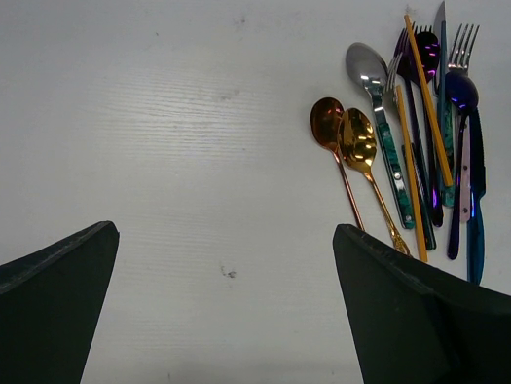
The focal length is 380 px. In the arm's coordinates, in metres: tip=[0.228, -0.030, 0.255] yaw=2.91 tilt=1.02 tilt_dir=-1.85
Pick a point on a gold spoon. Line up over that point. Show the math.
Gold spoon: pixel (357, 142)
Spot straight below the gripper: (216, 235)
Offset right in the picture ≈ 0.137 m
Offset up in the picture ≈ 0.091 m
Picture right, in the arm's axes = (cos(yaw), sin(yaw)) = (cos(2.91), sin(2.91)) = (-0.973, 0.230)
Picture up, in the arm's axes = (-sin(yaw), cos(yaw)) = (-0.230, -0.973)
Move = offset right * picture right + offset up * picture up = 0.137 * (-0.973, 0.230) + 0.091 * (-0.230, -0.973) = (-0.154, -0.057) m
Goal = tip + move = (0.228, -0.030) + (-0.154, -0.057) = (0.074, -0.087) m
Length of the move = sqrt((-0.154)^2 + (-0.057)^2) = 0.164 m
Lined up already (within 0.02 m)? 0.164 >= 0.02, so no
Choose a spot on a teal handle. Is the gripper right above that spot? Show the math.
Teal handle: pixel (394, 172)
Spot straight below the gripper: (216, 235)
Offset right in the picture ≈ 0.186 m
Offset up in the picture ≈ 0.066 m
Picture right, in the arm's axes = (cos(yaw), sin(yaw)) = (cos(2.91), sin(2.91)) = (-0.973, 0.230)
Picture up, in the arm's axes = (-sin(yaw), cos(yaw)) = (-0.230, -0.973)
Move = offset right * picture right + offset up * picture up = 0.186 * (-0.973, 0.230) + 0.066 * (-0.230, -0.973) = (-0.196, -0.021) m
Goal = tip + move = (0.228, -0.030) + (-0.196, -0.021) = (0.032, -0.051) m
Length of the move = sqrt((-0.196)^2 + (-0.021)^2) = 0.197 m
Lined up (within 0.02 m)? 0.197 >= 0.02, so no
